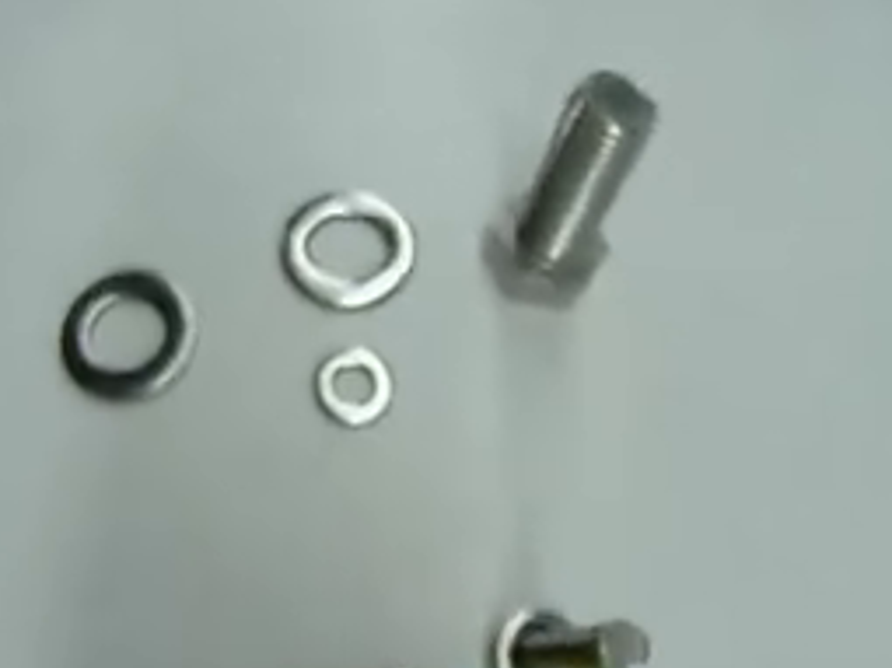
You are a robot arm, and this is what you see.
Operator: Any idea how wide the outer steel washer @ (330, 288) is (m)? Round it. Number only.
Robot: 0.03
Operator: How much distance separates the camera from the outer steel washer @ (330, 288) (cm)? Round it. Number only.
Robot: 19
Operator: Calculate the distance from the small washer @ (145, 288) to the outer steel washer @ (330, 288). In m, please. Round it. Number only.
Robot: 0.05
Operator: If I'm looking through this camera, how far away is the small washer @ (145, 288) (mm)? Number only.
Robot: 188
